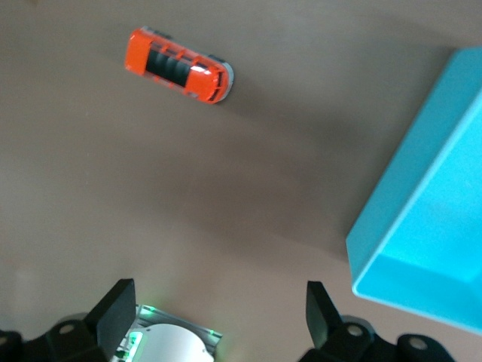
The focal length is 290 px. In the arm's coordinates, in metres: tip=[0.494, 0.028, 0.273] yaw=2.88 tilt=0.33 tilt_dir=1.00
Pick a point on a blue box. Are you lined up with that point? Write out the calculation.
Blue box: at (414, 240)
Going straight down, the gripper lands at: (253, 143)
Gap right in the image ≈ 0.249 m
Gap up in the image ≈ -0.146 m
Image right, in the arm's axes = (cos(yaw), sin(yaw)) = (cos(2.88), sin(2.88)) = (-0.966, 0.259)
Image up, in the arm's axes = (-sin(yaw), cos(yaw)) = (-0.259, -0.966)
Move = gap right * image right + gap up * image up = 0.249 * (-0.966, 0.259) + (-0.146) * (-0.259, -0.966) = (-0.203, 0.206) m
Target = tip + move = (0.494, 0.028) + (-0.203, 0.206) = (0.291, 0.234) m
Length of the move = sqrt((-0.203)^2 + 0.206^2) = 0.289 m
Lined up (within 0.02 m)? 0.289 >= 0.02, so no
